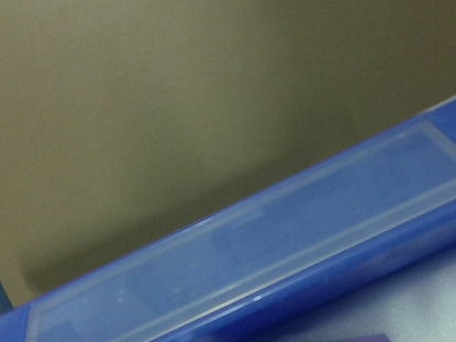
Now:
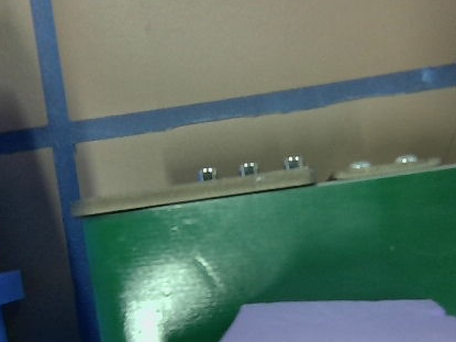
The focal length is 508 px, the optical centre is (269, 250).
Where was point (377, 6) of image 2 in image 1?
out of view
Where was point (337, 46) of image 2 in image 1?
out of view
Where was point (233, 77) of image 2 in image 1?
out of view
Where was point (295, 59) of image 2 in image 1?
out of view
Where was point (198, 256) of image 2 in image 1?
out of view
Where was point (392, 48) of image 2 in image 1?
out of view
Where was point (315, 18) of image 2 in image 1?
out of view
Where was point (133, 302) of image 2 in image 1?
out of view
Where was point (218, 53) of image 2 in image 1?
out of view
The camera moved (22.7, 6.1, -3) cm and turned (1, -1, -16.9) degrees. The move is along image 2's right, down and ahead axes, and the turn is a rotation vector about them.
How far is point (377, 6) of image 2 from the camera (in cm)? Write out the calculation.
In image 1: out of view, so can't triangulate
Depth ≈ 22.3 cm
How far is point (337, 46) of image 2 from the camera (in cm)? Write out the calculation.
In image 1: out of view, so can't triangulate
Depth ≈ 22.6 cm
